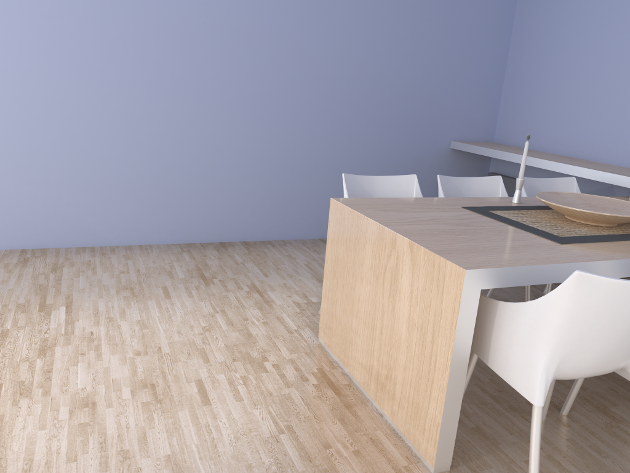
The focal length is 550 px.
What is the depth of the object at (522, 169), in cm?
271.7
